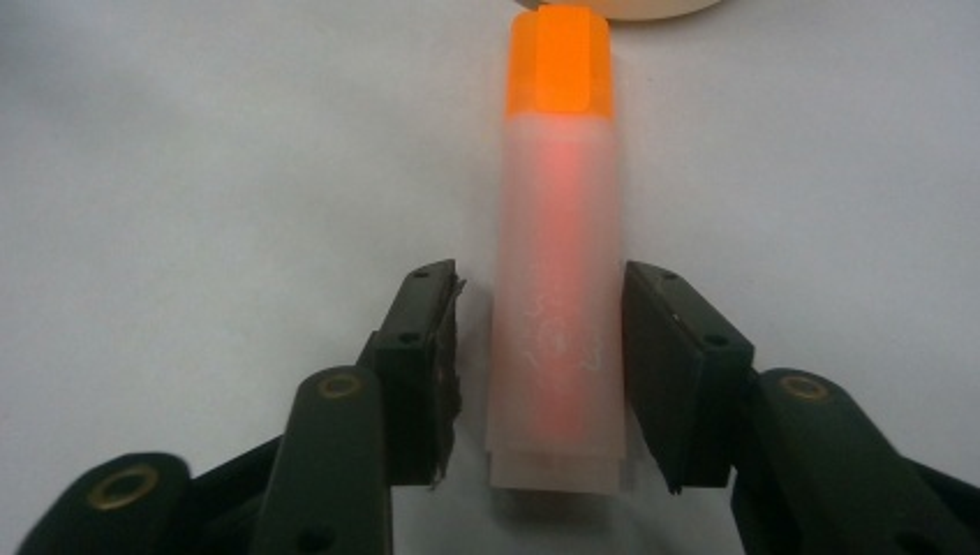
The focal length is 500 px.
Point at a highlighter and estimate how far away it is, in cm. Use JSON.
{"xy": [555, 410], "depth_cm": 9.0}
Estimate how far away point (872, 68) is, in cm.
14.0
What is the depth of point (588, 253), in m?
0.10
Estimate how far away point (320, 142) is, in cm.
13.0
